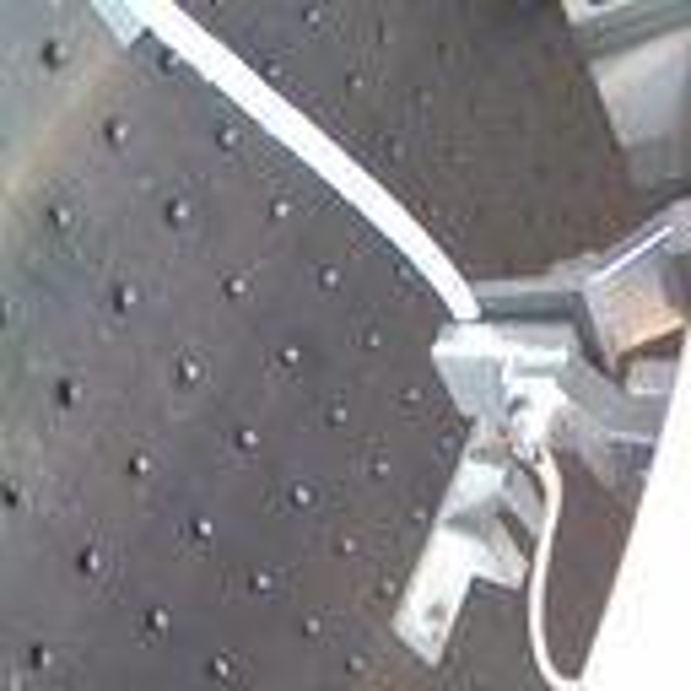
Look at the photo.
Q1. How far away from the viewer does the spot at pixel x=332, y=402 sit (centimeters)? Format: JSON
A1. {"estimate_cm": 18.6}

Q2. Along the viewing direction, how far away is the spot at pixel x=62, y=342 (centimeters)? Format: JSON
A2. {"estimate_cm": 13.5}

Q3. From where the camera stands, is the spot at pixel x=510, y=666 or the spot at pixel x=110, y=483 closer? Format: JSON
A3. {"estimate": "spot at pixel x=110, y=483"}

